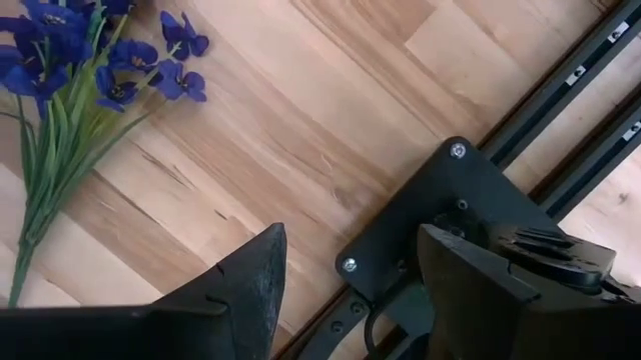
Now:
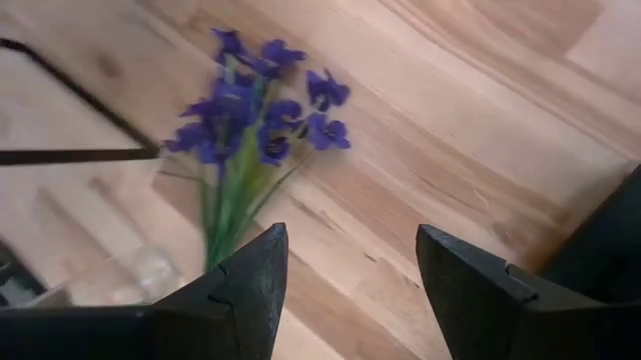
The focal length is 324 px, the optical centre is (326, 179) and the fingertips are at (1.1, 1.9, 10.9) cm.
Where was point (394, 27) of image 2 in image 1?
out of view
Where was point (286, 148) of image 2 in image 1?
[133, 93]
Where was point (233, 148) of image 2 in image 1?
[60, 82]
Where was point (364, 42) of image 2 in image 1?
out of view
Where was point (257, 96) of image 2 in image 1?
[96, 28]
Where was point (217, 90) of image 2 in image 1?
[35, 6]
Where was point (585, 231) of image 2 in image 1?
[401, 196]
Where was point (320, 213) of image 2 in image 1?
[170, 166]
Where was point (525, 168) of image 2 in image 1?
[366, 141]
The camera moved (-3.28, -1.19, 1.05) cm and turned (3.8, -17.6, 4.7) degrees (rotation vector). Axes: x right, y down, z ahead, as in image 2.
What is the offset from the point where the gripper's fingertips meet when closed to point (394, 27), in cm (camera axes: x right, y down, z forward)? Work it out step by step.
Match in image 1: out of view, so can't triangulate
Estimated depth ~ 22.6 cm
Right of the camera = (x - centre x) * depth / focal length = (394 - 326) * 22.6 / 324 = 4.7 cm
Down from the camera = (y - centre y) * depth / focal length = (27 - 179) * 22.6 / 324 = -10.6 cm
Offset = (right, down, depth) - fingertips = (4.7, -10.6, 22.6) - (1.1, 1.9, 10.9) = (3.6, -12.5, 11.7) cm
Would the fingertips close on that exact spot? no
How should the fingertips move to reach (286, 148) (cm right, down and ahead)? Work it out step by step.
Match in image 1: (133, 93)
Lens distortion: small
Corrected for the turn = (133, 93) rotated by (-3.8, 17.6, -4.7) degrees = (247, 135)
Parallax in x = 247 - 286 = -39 px
Pixels from centre = 247 - 326 = -79 px
Depth = (focal length * move right - pixels from centre * move ahead) / parallax = (324 * (-3.28) - (-79) * 1.05) / (-39) = (-1062.72 - (-82.95)) / (-39) = -979.77 / (-39) = 25.1 cm
Right of the camera = (x - centre x) * depth / focal length = (286 - 326) * 25.1 / 324 = -3.1 cm
Down from the camera = (y - centre y) * depth / focal length = (148 - 179) * 25.1 / 324 = -2.4 cm
Offset = (right, down, depth) - fingertips = (-3.1, -2.4, 25.1) - (1.1, 1.9, 10.9) = (-4.2, -4.3, 14.2) cm
Would the fingertips close on that exact spot? no
